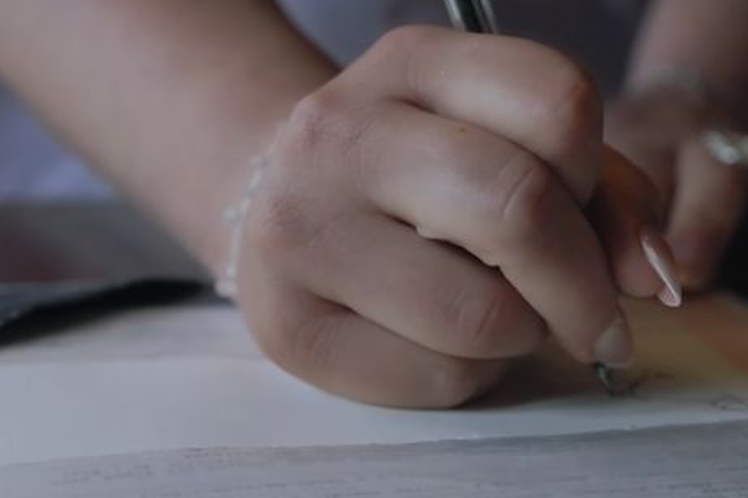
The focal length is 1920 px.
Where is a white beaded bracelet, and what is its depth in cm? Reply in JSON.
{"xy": [239, 226], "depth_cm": 41.2}
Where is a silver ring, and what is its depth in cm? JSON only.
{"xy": [742, 148], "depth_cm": 54.0}
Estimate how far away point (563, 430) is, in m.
0.376
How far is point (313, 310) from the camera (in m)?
0.384
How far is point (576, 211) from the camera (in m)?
0.363
